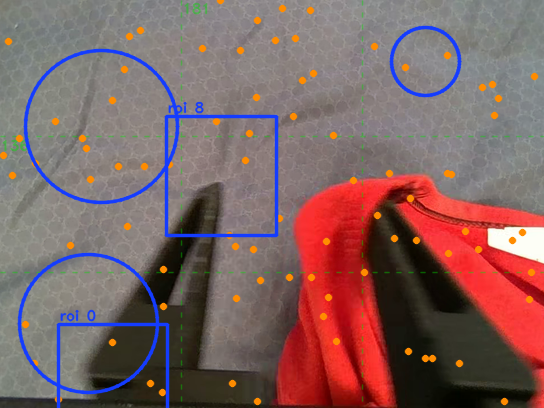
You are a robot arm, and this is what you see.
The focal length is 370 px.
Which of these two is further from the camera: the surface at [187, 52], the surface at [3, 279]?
The surface at [187, 52].
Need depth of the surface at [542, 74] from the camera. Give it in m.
About 0.203m.
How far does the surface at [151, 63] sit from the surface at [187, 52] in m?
About 0.020m.
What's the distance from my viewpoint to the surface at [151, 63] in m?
About 0.185m.
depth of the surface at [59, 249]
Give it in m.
About 0.169m.
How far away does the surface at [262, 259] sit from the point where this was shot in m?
About 0.187m.
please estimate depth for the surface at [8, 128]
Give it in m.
About 0.170m.
